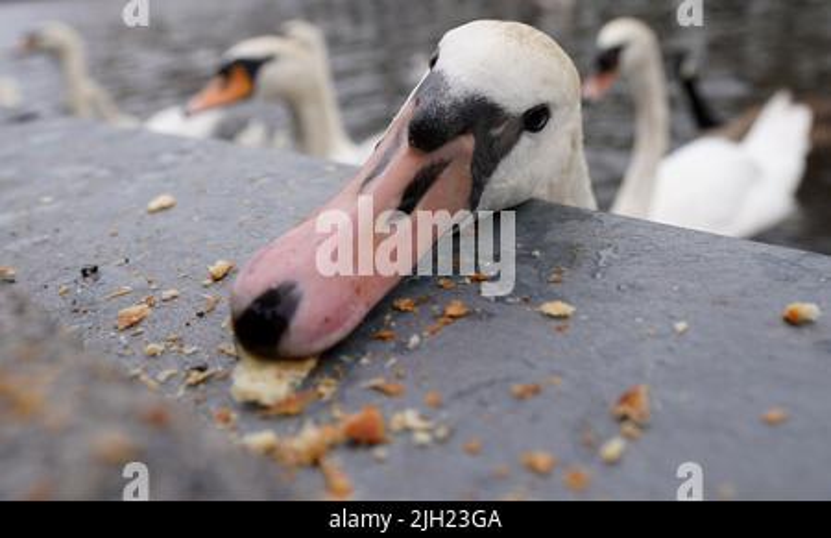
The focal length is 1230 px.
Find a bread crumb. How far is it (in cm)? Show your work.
Pixel: (268, 379)
Opposite edges: (231, 389), (316, 365)
Size in pixels = √((316 - 231)² + (389 - 365)²) = 88 px
Real size ≈ 2.8 cm
Depth = focal length · real size / size in pixels = 1230 · 2.8 / 88 = 39.1 cm
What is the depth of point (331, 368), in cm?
39.9
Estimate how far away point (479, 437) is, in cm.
36.5
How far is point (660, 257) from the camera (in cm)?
45.2
